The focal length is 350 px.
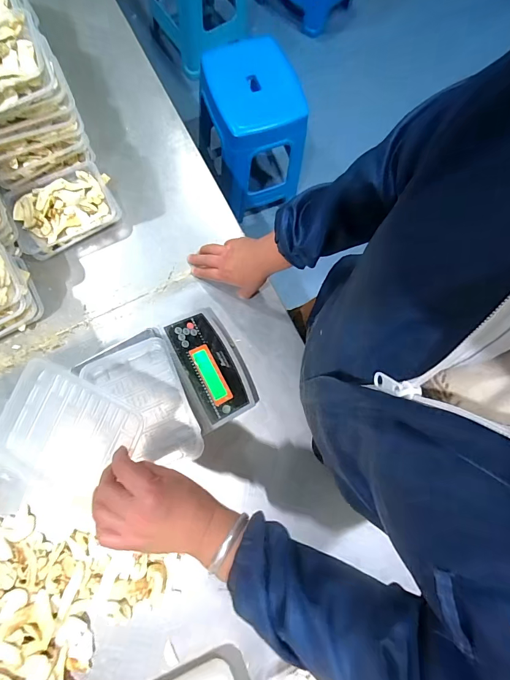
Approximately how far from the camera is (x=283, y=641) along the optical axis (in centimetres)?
33.6

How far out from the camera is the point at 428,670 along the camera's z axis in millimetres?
275

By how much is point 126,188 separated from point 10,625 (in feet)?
2.375

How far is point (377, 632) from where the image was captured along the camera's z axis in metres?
0.300

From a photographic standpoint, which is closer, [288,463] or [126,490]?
[126,490]

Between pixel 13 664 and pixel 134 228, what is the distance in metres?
0.686

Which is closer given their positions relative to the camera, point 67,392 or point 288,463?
point 67,392

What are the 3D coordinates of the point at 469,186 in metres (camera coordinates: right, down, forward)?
(0.110, -0.082, 0.189)

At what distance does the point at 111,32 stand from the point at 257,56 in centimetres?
51.0

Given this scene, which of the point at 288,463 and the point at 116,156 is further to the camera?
the point at 116,156

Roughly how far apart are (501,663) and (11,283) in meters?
0.654

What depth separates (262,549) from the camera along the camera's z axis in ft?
1.184

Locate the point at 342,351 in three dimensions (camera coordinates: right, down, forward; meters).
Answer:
(0.063, 0.005, 0.276)

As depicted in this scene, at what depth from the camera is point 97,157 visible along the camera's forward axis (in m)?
0.663

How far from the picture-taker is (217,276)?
1.995ft

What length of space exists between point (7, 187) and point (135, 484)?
1.955 feet

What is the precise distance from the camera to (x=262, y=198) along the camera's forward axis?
132.2 centimetres

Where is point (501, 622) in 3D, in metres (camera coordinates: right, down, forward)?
(0.105, 0.120, 0.173)

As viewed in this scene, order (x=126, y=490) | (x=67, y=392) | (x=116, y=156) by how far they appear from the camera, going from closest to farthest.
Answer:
1. (x=126, y=490)
2. (x=67, y=392)
3. (x=116, y=156)

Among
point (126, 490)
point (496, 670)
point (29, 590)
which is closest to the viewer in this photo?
point (496, 670)

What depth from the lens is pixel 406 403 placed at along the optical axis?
0.198 metres

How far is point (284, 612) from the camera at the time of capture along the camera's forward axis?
0.332m

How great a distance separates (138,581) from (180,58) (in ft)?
6.545
